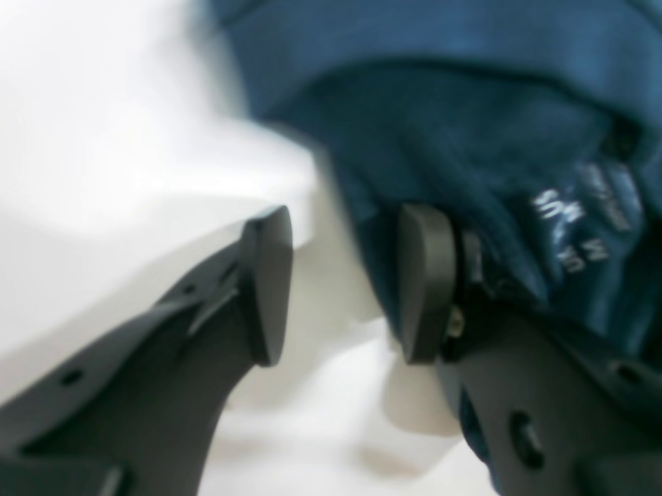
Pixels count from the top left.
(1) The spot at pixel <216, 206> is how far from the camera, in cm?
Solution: 12 cm
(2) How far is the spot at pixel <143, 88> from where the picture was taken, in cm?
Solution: 11 cm
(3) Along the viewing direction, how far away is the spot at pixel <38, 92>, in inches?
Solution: 4 in
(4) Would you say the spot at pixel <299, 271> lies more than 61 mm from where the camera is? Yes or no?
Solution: yes
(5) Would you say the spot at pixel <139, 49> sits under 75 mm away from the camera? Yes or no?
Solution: no
